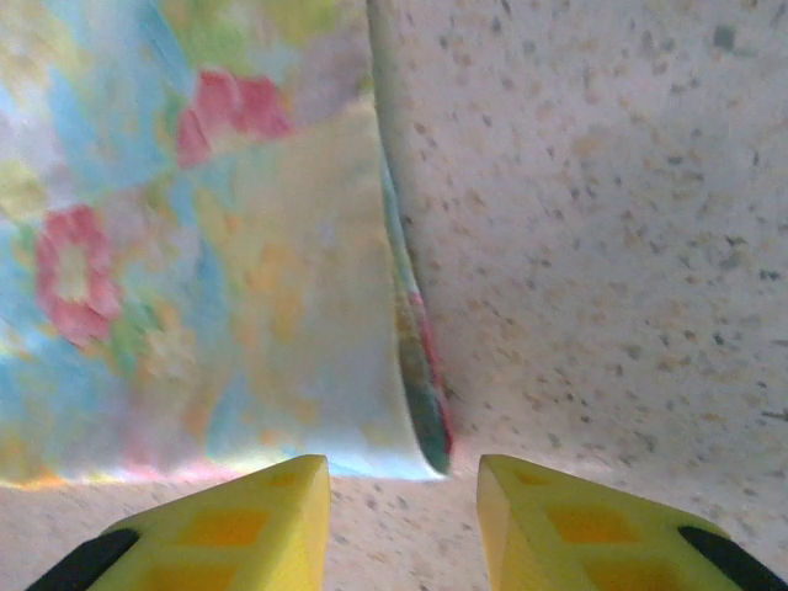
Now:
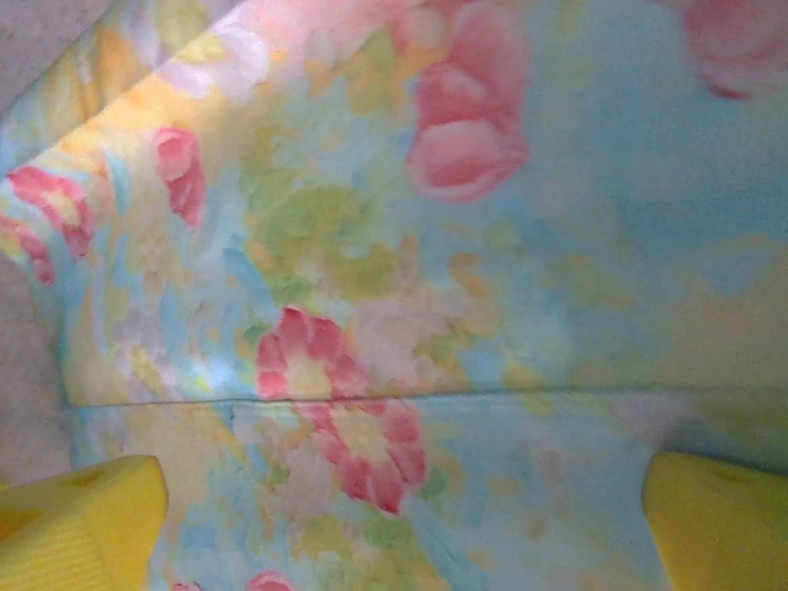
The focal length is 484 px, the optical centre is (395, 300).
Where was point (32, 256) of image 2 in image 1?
out of view
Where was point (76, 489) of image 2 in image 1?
on the gripper
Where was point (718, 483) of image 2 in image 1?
on the gripper
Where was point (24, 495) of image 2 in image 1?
on the gripper
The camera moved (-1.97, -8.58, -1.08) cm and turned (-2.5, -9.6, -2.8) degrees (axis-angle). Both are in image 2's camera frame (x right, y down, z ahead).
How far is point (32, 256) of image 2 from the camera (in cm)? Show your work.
Same point in image 1: out of view, so can't triangulate
Depth by eye ≈ 28.7 cm
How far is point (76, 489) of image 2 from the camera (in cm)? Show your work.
Same point in image 1: it moves with the camera, so can't triangulate
Depth by eye ≈ 7.6 cm
